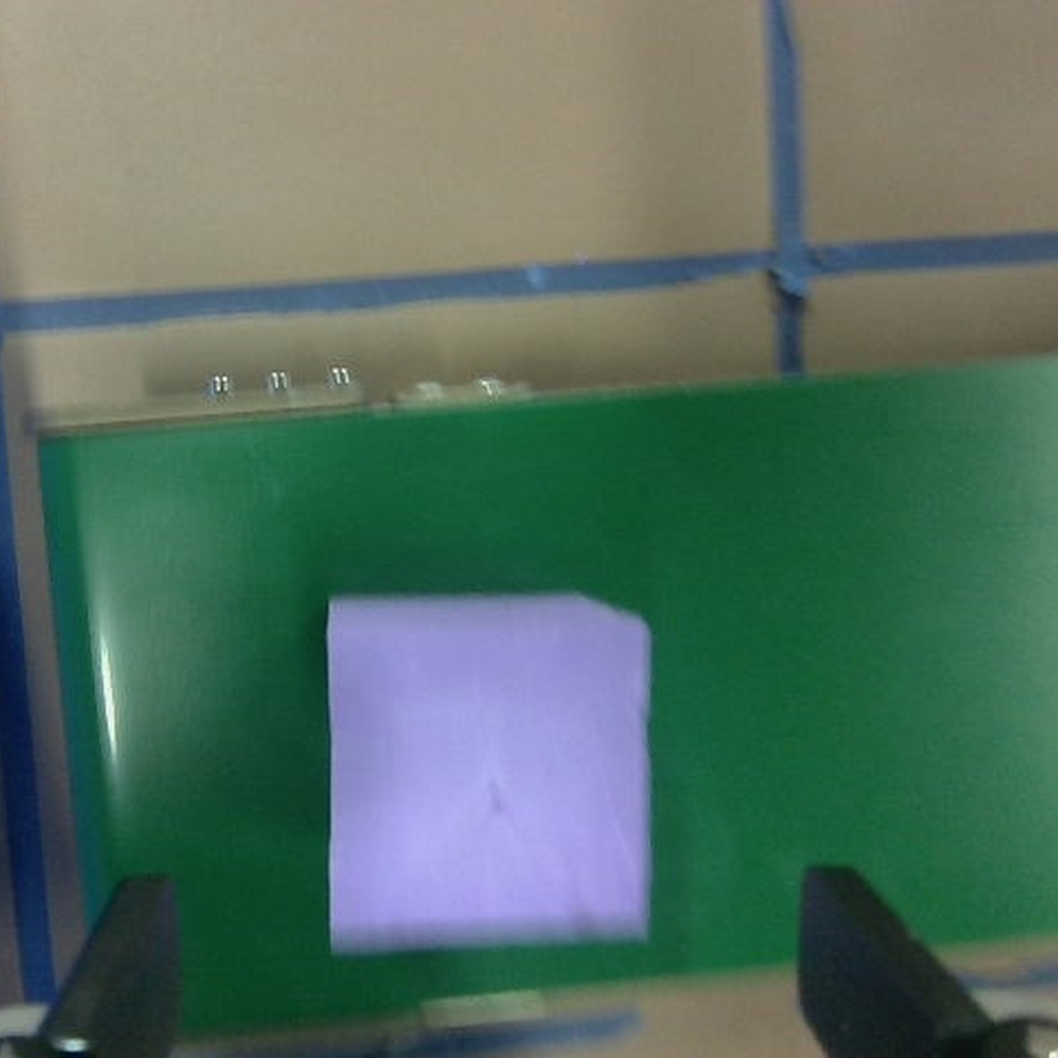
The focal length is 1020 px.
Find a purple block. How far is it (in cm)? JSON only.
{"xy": [488, 768], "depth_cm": 22.8}
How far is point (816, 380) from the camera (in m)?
0.24
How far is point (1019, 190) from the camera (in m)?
0.32
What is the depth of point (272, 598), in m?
0.24
